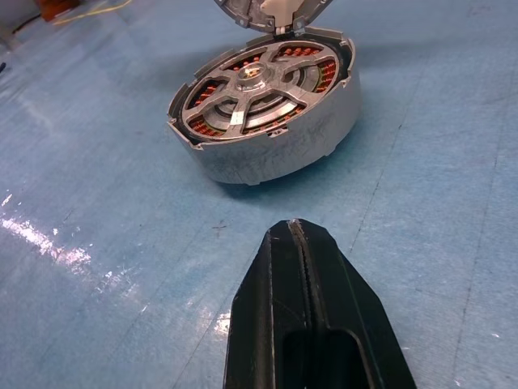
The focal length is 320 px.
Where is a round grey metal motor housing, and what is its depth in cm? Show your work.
Pixel: (270, 107)
Opposite edges: (184, 146), (354, 69)
Size in the image = sqrt((354 - 184)**2 + (146 - 69)**2) = 187 px
Real size ~ 8.0 cm
Depth = focal length * real size / size in the image = 320 * 8.0 / 187 = 13.7 cm
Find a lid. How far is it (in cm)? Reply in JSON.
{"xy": [261, 15], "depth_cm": 18.3}
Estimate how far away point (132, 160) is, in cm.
21.6
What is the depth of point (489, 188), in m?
0.11
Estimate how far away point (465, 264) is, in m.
0.10
